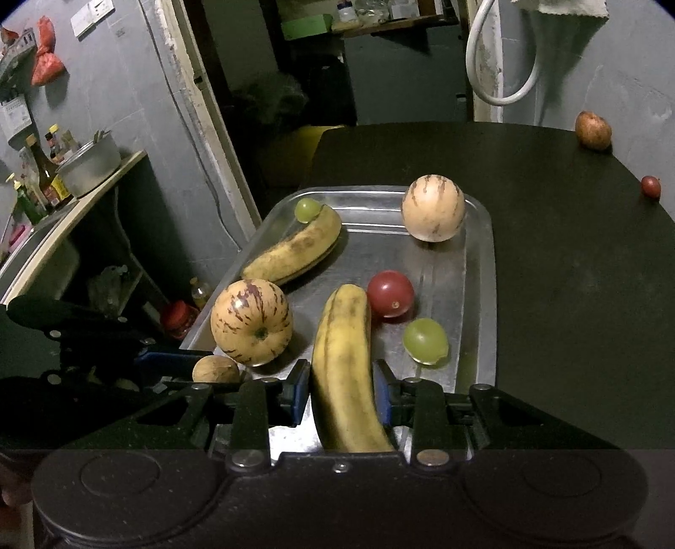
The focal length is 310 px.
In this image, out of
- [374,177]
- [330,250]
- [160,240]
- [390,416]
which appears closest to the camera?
[390,416]

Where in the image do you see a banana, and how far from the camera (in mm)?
(344,359), 134 mm

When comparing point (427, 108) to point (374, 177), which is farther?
point (427, 108)

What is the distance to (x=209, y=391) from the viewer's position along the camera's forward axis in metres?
0.085

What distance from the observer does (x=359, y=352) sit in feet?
0.456

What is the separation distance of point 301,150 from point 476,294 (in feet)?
5.400

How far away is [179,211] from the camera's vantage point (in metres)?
0.922

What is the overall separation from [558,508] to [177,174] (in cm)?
102.7

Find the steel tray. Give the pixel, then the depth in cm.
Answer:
[479, 295], 19.7 cm

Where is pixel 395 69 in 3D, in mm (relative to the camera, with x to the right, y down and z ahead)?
(184, -745, 871)

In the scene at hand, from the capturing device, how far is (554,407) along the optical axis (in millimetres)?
146

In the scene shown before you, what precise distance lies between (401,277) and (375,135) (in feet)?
1.046

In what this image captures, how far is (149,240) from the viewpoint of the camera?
100.1 centimetres

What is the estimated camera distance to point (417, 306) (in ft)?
0.708

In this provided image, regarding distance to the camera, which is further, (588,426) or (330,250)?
(330,250)

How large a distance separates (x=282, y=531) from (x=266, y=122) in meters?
1.739

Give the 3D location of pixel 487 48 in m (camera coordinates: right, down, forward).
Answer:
(0.331, -0.548, 0.505)

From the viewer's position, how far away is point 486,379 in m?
0.155

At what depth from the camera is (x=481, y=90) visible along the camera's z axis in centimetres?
48.8

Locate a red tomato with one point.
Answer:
(390, 293)
